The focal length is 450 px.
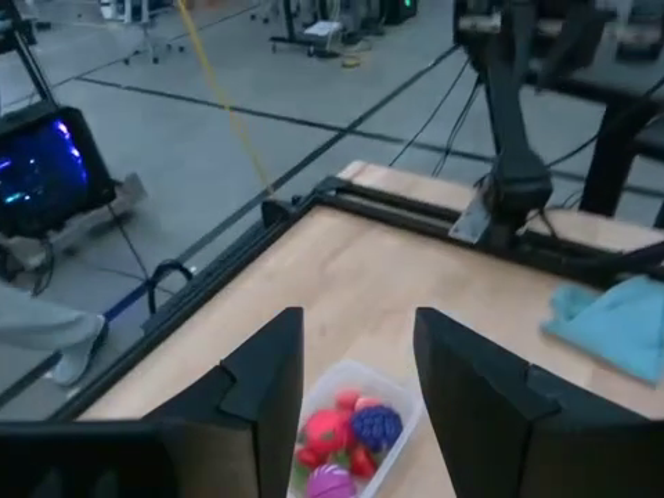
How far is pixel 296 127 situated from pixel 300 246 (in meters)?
2.491

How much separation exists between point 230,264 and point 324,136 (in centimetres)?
238.2

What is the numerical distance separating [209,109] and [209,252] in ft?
6.066

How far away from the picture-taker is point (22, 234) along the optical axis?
2047mm

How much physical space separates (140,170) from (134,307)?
1.294 metres

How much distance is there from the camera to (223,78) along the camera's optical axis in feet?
13.441

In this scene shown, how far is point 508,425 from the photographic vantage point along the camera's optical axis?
0.207 feet

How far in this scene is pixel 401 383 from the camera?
578 mm

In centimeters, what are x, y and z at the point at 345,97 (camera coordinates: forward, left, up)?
(348.1, -9.9, 117.5)

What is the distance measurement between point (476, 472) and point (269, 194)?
2.503m

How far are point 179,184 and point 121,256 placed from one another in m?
0.666

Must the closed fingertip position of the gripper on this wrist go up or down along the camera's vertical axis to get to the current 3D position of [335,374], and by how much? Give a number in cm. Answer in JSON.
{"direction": "down", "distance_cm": 13.3}

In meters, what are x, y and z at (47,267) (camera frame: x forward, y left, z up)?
(2.125, 1.382, -0.090)

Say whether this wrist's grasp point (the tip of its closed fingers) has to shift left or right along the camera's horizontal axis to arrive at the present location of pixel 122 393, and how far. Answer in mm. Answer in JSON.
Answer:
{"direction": "left", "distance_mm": 299}

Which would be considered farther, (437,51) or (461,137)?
(437,51)

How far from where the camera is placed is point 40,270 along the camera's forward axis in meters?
2.127

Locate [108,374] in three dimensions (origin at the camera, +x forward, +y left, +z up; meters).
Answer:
(0.616, 0.314, -0.176)

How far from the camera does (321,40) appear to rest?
4.345 meters

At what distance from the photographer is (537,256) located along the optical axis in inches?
27.52

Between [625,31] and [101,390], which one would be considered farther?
[101,390]

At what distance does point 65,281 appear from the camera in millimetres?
2072

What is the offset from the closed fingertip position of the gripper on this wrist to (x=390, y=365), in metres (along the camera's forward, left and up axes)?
(0.491, -0.071, -0.137)

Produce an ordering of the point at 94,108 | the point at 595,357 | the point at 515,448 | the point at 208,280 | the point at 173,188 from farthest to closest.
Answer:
1. the point at 94,108
2. the point at 173,188
3. the point at 208,280
4. the point at 595,357
5. the point at 515,448

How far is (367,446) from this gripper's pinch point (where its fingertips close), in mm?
411

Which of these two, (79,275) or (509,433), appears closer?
(509,433)

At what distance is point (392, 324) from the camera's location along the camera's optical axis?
0.656m

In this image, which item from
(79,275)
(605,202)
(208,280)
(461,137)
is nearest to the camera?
(208,280)
